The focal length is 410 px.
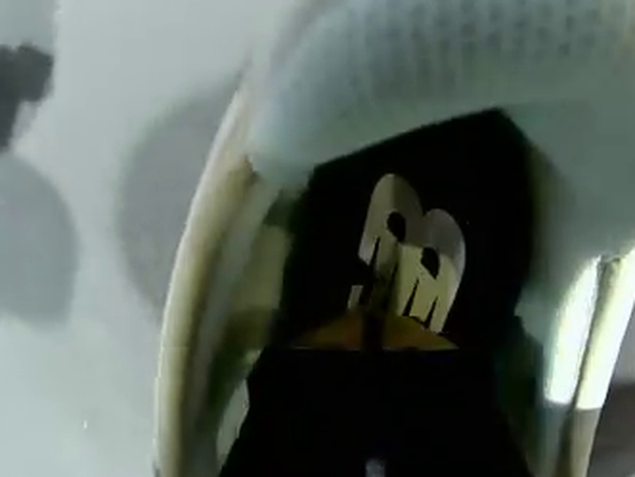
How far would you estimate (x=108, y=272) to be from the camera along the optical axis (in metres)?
0.150

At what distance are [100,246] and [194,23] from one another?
0.309 ft

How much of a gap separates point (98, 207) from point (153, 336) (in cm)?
5.4

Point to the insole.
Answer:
(408, 257)

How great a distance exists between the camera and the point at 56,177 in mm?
146

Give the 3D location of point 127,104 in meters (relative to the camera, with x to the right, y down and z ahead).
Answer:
(-0.076, -0.048, 0.140)

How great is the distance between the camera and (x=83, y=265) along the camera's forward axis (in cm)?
15.0

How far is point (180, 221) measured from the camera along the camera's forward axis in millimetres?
145

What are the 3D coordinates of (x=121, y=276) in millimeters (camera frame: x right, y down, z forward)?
(-79, 18, 149)

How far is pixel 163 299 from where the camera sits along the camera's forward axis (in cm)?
15.0

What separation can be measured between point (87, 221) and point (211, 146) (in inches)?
2.50

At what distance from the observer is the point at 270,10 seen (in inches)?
5.21

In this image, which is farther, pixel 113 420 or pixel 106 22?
pixel 113 420

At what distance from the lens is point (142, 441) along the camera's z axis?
0.527 feet

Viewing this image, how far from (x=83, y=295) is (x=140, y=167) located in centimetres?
6.2

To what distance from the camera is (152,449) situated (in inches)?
6.34

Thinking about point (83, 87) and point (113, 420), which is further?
point (113, 420)
